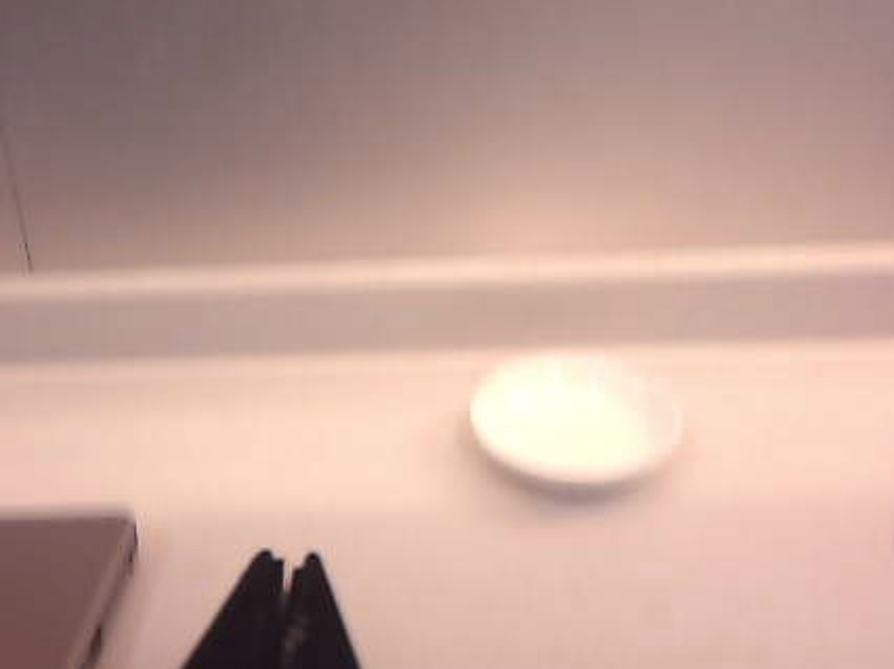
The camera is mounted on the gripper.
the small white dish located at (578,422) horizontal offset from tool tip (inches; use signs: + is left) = -4
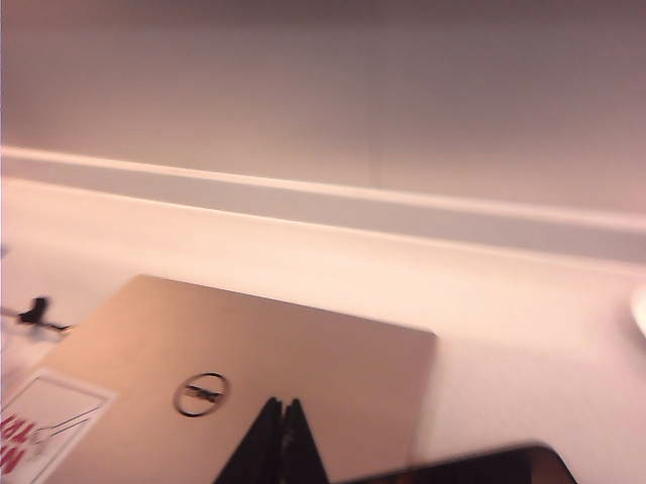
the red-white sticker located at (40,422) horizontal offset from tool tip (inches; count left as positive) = 8
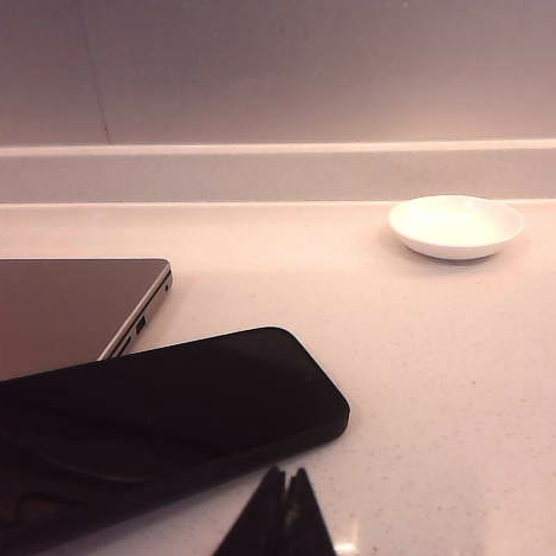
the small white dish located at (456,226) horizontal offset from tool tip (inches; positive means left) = -4
